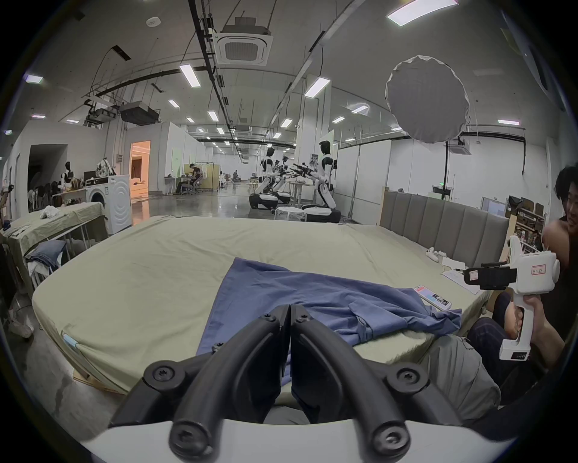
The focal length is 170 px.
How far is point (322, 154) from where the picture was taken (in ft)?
9.233

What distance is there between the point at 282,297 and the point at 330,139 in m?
4.174

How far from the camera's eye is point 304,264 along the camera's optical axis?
0.619 meters

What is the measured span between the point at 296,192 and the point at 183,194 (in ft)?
15.747

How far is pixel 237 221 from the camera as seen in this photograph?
3.710 ft

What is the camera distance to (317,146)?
6.001 meters

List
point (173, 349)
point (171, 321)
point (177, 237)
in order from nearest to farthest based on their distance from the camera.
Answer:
point (173, 349), point (171, 321), point (177, 237)

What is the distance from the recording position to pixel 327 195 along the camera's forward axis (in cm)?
295.3

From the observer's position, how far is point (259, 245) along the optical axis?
75.0cm

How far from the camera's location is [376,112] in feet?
21.868

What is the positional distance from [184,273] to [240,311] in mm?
250

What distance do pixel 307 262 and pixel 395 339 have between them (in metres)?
0.411

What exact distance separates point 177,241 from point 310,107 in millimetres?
6999

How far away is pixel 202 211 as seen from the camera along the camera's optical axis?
3825 millimetres

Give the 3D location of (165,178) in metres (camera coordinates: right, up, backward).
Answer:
(-5.115, 2.204, -5.636)

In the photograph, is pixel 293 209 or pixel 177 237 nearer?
pixel 177 237

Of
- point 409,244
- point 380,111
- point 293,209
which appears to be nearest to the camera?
point 409,244

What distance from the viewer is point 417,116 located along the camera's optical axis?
39.54 inches

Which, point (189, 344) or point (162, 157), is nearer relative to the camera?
point (189, 344)

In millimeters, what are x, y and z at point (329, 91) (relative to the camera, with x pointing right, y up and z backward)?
(1628, 5722, -5310)

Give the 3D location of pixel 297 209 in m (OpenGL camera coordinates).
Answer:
(0.096, 0.257, -1.951)

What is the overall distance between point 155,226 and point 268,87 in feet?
25.346

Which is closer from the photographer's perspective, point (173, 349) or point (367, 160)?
point (173, 349)
